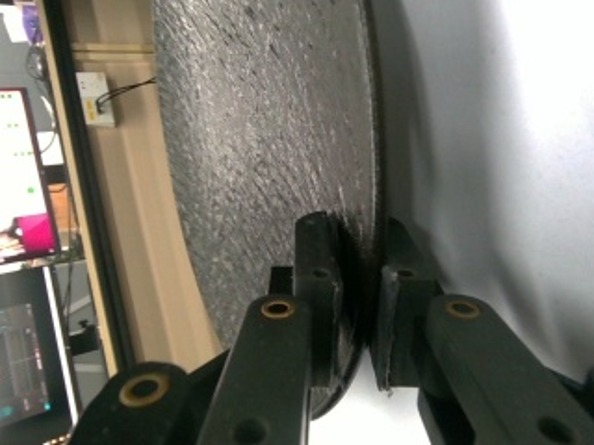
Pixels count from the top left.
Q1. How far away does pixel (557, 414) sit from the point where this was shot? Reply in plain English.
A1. Roughly 1.9 inches from the viewpoint.

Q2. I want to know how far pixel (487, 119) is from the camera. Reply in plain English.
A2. It's 3.1 inches away.

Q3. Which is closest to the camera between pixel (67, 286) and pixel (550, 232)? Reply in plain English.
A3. I'd say pixel (550, 232).

